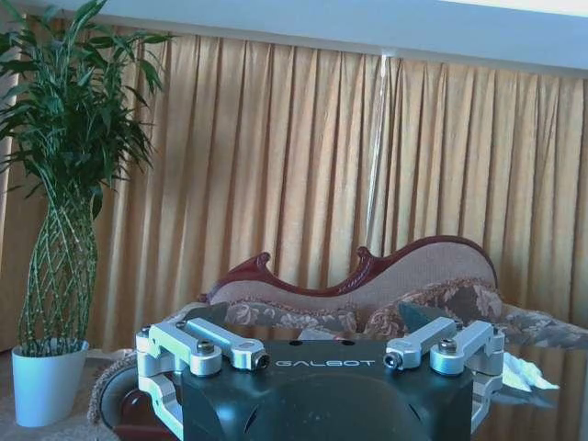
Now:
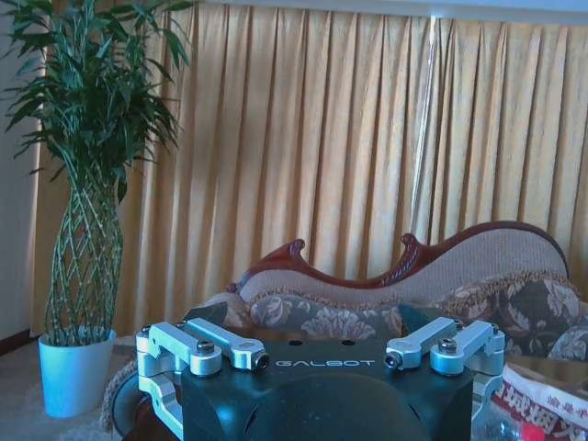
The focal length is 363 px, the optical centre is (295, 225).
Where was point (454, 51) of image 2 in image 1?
[402, 85]
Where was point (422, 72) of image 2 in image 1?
[374, 102]
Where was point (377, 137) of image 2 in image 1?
[335, 159]
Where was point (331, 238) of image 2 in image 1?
[294, 251]
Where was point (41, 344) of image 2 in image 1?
[15, 356]
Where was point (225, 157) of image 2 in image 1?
[195, 176]
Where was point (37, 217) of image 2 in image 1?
[4, 232]
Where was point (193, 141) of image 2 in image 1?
[164, 161]
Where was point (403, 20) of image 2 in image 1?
[358, 57]
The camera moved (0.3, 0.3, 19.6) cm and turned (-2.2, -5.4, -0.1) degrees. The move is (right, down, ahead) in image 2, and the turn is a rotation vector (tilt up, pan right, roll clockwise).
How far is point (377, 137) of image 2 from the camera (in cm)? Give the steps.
In image 1: (335, 159)
Lens distortion: small
Without the rotation = (335, 159) rotated by (2.2, 5.4, 0.1) degrees = (371, 143)
Disparity in x = 371 − 377 = -6 px, too small to triangulate
Depth ≈ 234.1 cm
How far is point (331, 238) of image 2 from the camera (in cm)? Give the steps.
In image 1: (294, 251)
Lens distortion: small
Without the rotation = (294, 251) rotated by (2.2, 5.4, 0.1) degrees = (328, 237)
Disparity in x = 328 − 331 = -3 px, too small to triangulate
Depth ≈ 236.0 cm
